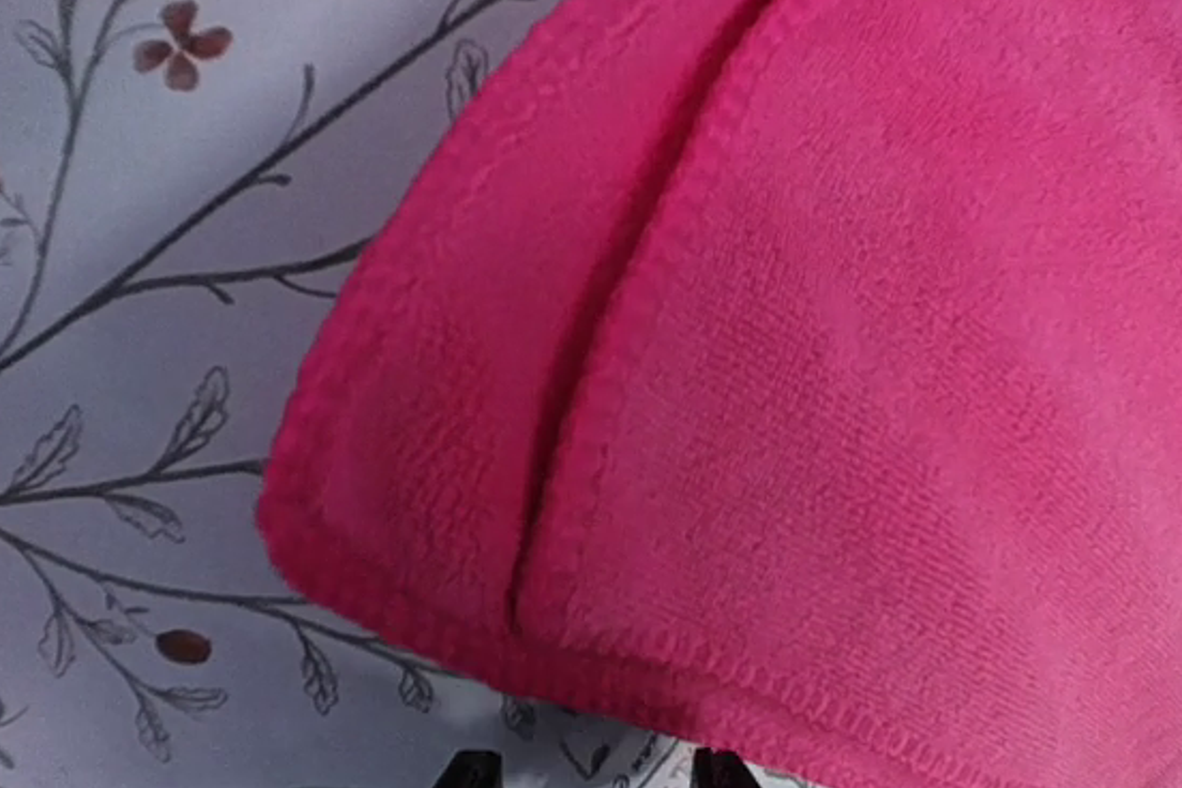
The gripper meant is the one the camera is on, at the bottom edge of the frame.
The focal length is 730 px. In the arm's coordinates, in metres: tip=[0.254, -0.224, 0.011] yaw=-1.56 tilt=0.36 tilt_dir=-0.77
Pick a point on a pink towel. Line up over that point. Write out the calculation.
Pink towel: pixel (795, 395)
Where the gripper would land: (579, 737)
Error right in the image ≈ 0.028 m
Error up in the image ≈ 0.053 m
Image right, in the arm's axes = (cos(yaw), sin(yaw)) = (cos(-1.56), sin(-1.56)) = (0.011, -1.000)
Image up, in the arm's axes = (-sin(yaw), cos(yaw)) = (1.000, 0.011)
Move = error right × image right + error up × image up = 0.028 × (0.011, -1.000) + 0.053 × (1.000, 0.011) = (0.053, -0.027) m
New position = tip + move = (0.254, -0.224) + (0.053, -0.027) = (0.307, -0.251) m
Length of the move = √(0.053² + (-0.027)²) = 0.059 m
Already lined up (within 0.02 m)? 0.059 ≥ 0.02, so no
